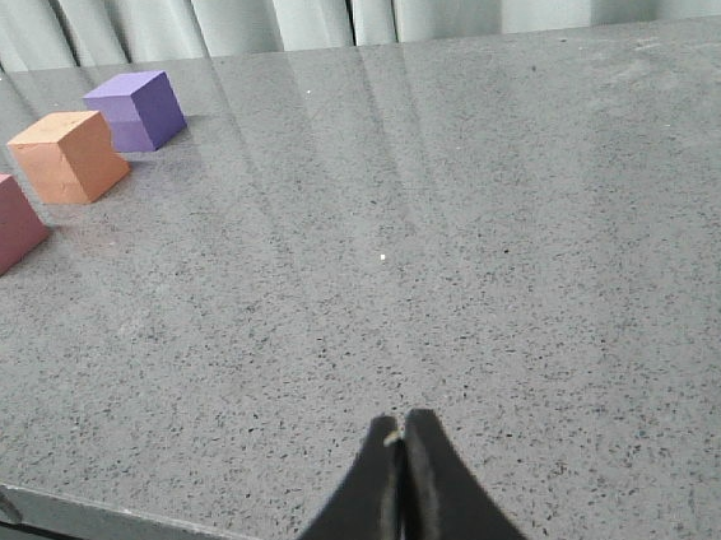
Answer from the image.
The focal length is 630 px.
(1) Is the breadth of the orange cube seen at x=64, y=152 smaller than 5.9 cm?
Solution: No
